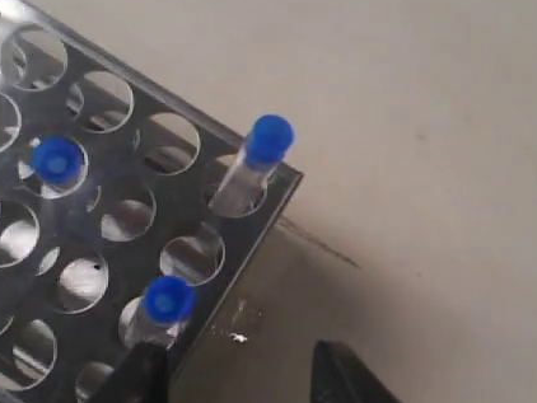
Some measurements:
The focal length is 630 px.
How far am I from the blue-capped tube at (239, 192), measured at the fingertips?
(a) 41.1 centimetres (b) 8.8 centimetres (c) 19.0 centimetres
b
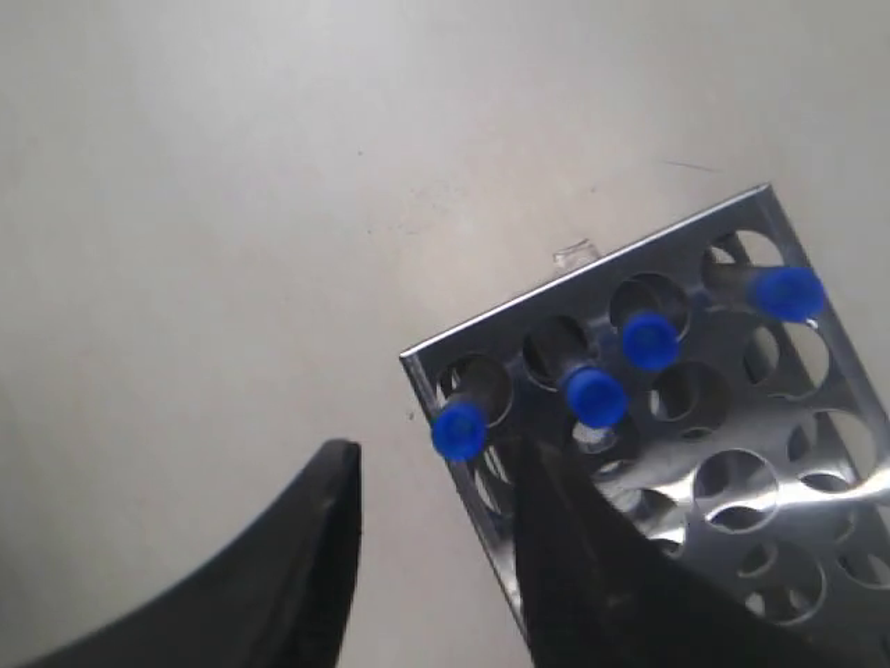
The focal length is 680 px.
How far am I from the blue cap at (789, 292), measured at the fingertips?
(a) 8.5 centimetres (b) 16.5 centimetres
a
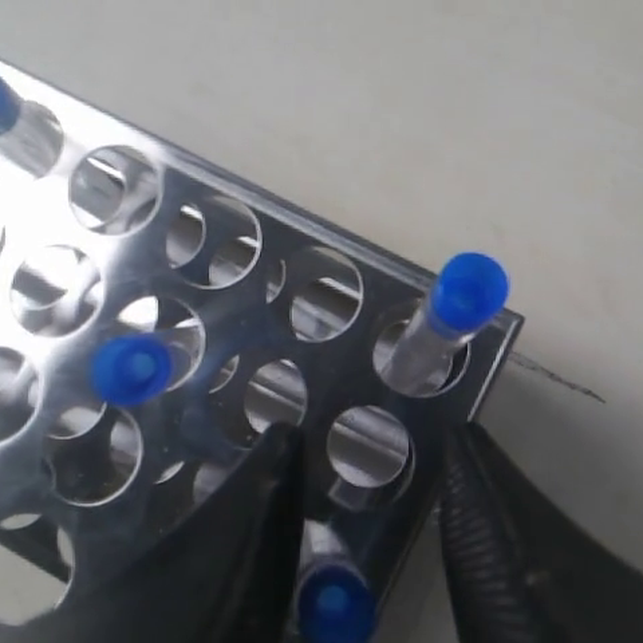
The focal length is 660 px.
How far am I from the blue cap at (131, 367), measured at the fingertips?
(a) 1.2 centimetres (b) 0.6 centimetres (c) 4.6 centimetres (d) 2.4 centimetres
c
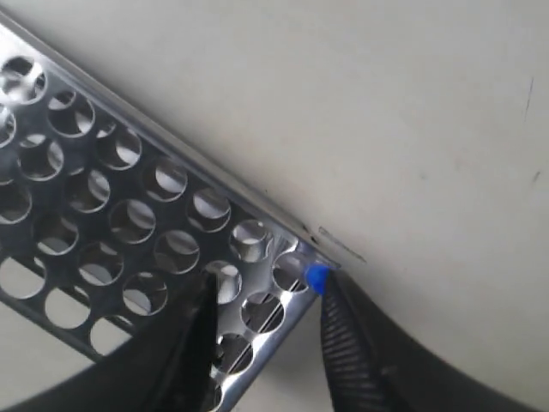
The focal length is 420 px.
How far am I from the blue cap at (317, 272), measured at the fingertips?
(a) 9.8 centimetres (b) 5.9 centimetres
b
